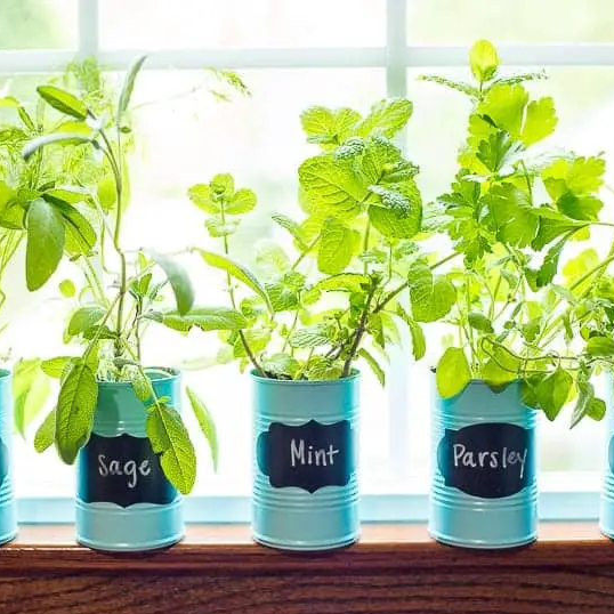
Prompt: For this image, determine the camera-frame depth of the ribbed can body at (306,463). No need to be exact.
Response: 1016 mm.

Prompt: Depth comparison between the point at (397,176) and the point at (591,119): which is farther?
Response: The point at (591,119).

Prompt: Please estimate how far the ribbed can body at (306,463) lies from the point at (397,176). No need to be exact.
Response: 201 mm.

